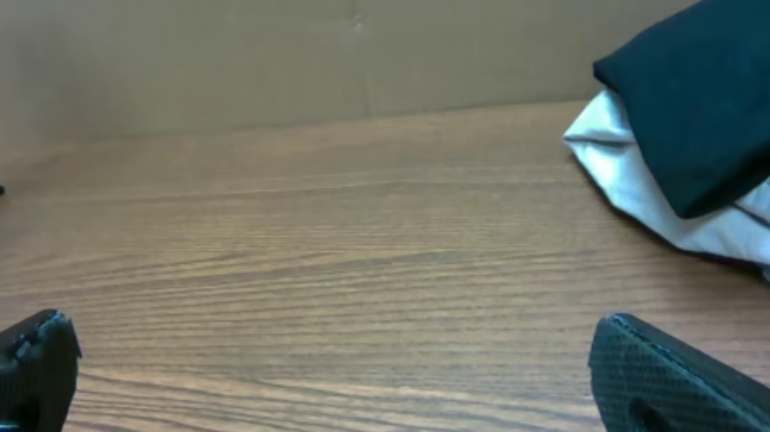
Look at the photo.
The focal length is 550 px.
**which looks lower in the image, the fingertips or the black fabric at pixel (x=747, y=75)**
the fingertips

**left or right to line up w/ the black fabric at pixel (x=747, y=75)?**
right

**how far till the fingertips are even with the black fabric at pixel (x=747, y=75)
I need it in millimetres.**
214

